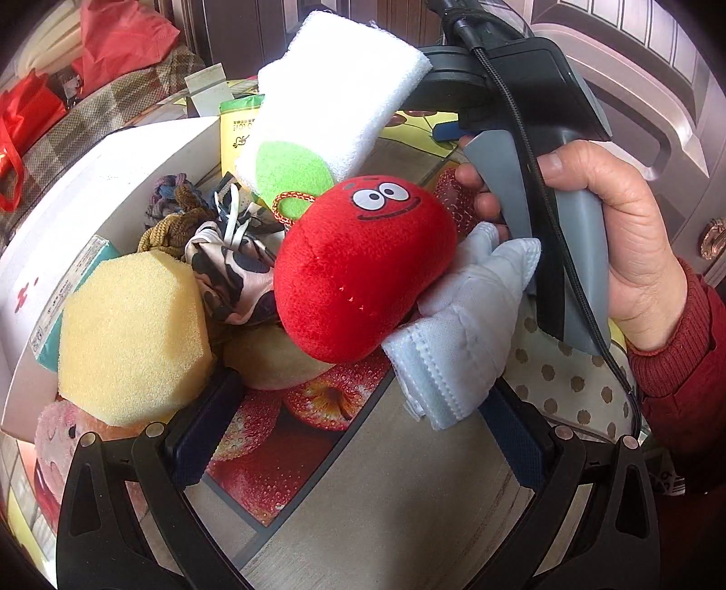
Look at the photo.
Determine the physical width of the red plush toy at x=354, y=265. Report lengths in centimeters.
4.2 cm
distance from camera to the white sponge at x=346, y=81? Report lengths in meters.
0.082 m
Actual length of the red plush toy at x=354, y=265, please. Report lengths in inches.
2.4 in
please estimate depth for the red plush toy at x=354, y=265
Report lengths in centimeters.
7.1 cm
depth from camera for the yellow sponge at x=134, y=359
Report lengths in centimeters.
6.3 cm
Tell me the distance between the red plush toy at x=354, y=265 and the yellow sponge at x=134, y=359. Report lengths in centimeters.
7.2 cm
